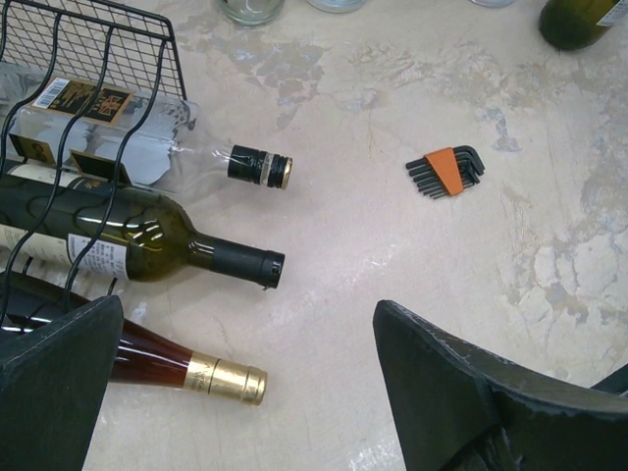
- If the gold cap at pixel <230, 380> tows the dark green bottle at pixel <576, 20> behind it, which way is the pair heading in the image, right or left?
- Left.
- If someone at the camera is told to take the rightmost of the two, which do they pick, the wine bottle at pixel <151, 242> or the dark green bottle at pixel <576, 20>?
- The dark green bottle.
